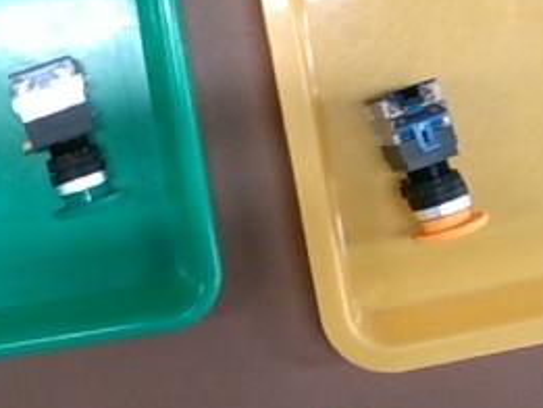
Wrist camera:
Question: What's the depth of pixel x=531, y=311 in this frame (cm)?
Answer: 44.7 cm.

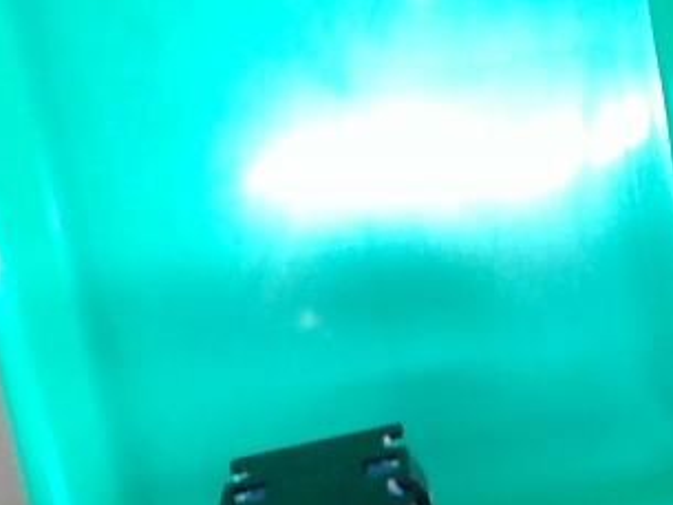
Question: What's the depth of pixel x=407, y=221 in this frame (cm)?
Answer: 29.1 cm.

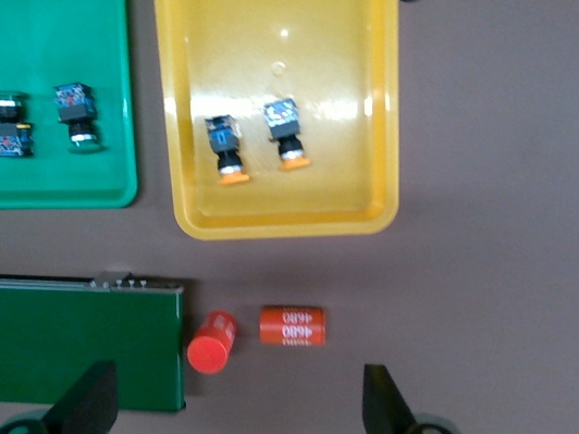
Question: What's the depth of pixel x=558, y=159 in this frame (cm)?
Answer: 50.9 cm.

